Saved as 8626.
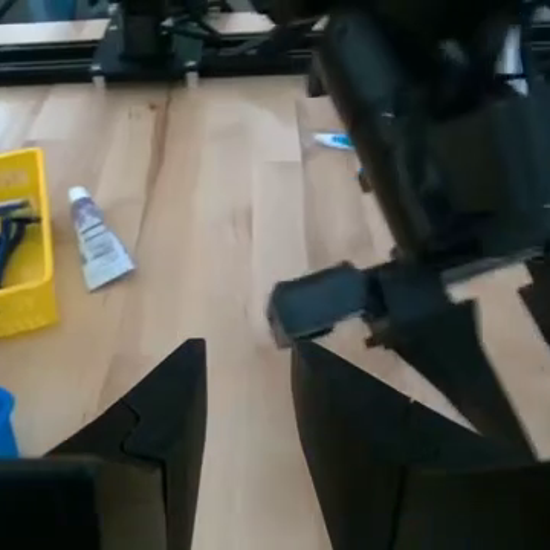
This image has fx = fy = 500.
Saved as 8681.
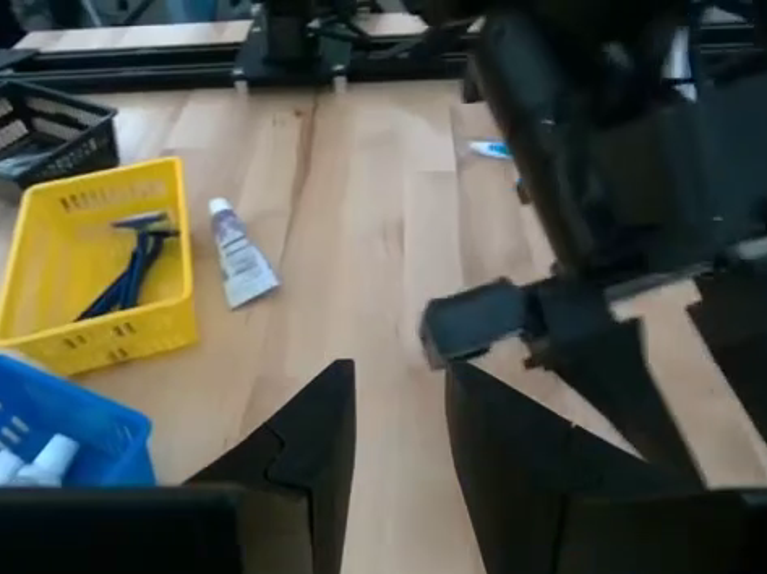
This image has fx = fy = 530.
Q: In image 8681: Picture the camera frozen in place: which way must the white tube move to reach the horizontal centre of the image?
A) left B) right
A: B) right
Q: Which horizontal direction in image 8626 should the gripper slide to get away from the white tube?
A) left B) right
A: B) right
